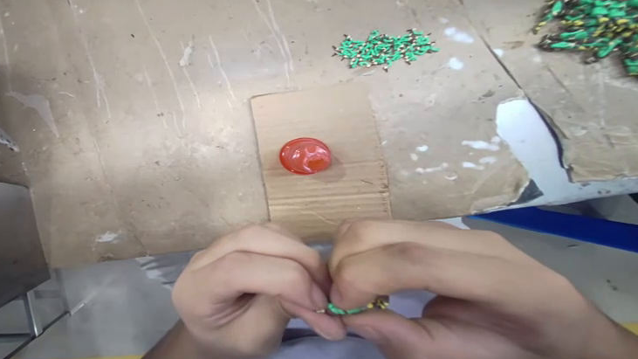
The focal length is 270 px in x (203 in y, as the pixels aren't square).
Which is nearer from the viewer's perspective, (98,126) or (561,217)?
(98,126)

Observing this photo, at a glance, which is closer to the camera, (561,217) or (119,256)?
(119,256)

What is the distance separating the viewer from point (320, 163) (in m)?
0.192

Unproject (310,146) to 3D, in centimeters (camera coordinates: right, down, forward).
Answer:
(-0.6, -2.9, 19.1)

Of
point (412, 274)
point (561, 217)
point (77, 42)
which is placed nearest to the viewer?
point (412, 274)

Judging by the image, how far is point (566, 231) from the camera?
0.988 m

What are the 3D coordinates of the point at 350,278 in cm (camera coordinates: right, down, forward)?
(1.0, 4.8, 11.9)

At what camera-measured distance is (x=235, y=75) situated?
0.669 ft

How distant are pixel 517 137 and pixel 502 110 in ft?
0.090

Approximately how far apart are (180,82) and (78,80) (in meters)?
0.097

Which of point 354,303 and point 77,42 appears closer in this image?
point 354,303

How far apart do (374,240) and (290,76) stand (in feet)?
0.546

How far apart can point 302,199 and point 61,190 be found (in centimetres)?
22.0

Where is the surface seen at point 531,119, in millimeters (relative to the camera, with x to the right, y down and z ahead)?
(141, -59, 249)

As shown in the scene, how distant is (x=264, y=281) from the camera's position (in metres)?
0.112

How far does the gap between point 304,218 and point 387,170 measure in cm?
8.0

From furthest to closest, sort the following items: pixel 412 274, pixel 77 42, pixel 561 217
pixel 561 217 → pixel 77 42 → pixel 412 274

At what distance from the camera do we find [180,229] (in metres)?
0.220

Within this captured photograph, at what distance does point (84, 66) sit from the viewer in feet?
0.579

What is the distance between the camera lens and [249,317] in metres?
0.139

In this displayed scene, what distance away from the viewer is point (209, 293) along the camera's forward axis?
118 millimetres

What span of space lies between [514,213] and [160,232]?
0.974 meters

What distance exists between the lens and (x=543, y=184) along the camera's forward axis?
0.849ft
